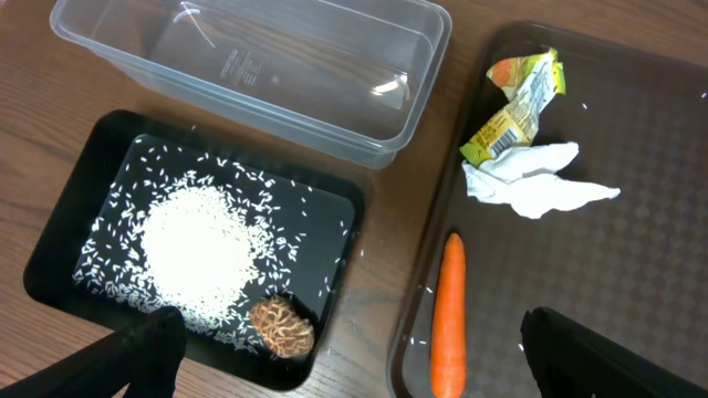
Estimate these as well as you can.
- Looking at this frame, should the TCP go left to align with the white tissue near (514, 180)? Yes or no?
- no
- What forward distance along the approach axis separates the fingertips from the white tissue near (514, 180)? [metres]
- 0.230 metres
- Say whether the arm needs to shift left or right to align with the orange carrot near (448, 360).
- right
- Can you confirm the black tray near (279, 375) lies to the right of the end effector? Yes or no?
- no
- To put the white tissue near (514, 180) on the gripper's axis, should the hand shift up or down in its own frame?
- down
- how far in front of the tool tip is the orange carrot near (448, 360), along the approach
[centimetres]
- 14.0 centimetres
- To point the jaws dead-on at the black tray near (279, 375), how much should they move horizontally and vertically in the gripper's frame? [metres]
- 0.069 metres left / 0.210 metres down
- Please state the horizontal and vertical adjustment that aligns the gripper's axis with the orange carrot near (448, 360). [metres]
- 0.078 metres right / 0.183 metres down
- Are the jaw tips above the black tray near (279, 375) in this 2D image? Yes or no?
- yes
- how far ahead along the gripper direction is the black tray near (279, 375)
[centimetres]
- 14.7 centimetres
